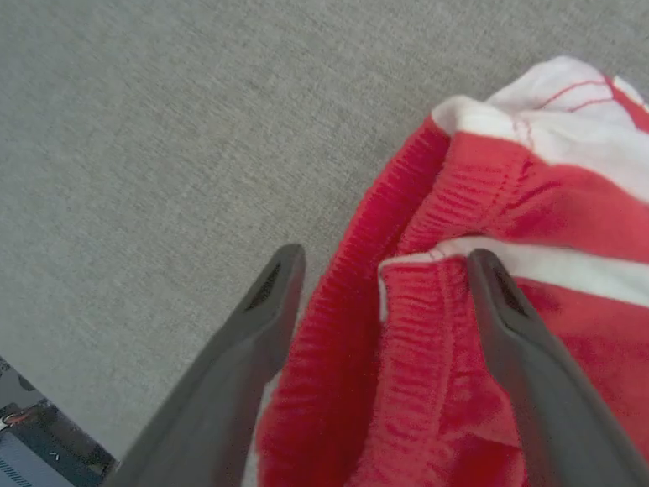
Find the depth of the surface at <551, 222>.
0.107 m.
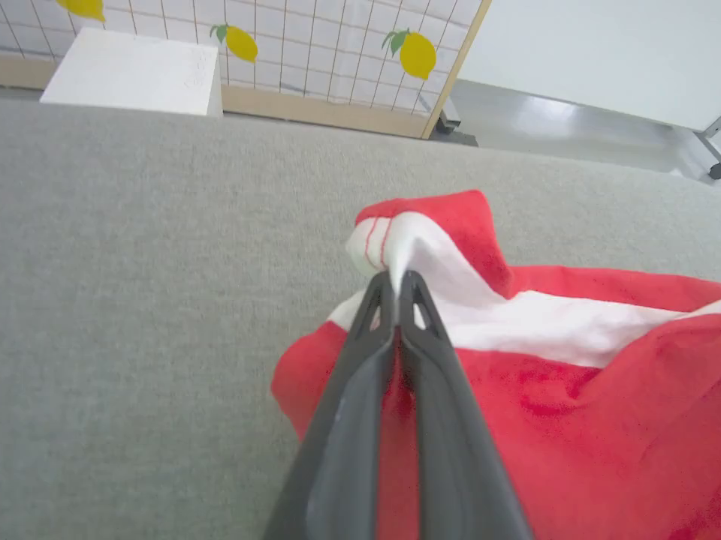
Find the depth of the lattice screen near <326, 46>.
0.677 m.
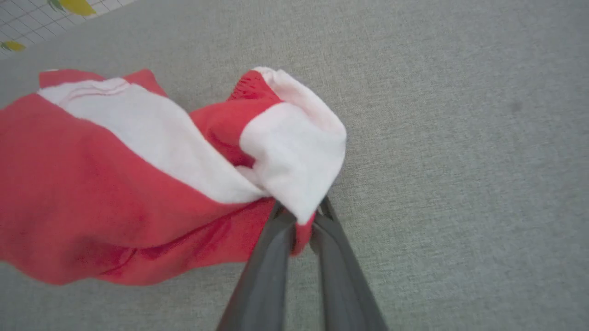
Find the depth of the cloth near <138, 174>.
0.094 m.
